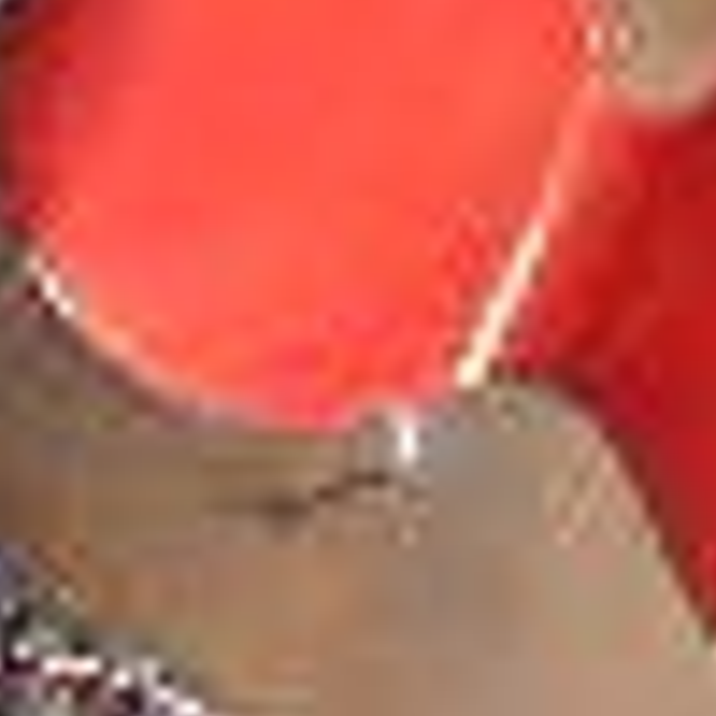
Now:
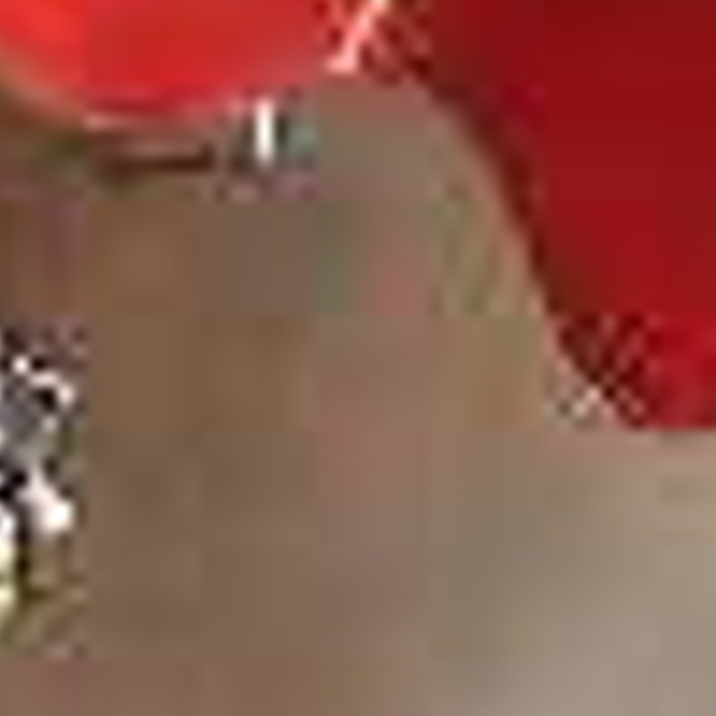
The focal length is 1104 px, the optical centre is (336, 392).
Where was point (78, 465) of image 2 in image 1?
out of view
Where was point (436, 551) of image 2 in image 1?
out of view
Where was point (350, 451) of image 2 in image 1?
out of view
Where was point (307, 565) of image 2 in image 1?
out of view
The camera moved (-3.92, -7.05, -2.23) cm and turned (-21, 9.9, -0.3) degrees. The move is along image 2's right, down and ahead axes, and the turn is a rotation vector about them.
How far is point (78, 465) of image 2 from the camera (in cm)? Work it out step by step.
In image 1: out of view, so can't triangulate
Estimated depth ≈ 123.7 cm
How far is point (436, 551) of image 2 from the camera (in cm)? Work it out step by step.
In image 1: out of view, so can't triangulate
Estimated depth ≈ 159.5 cm
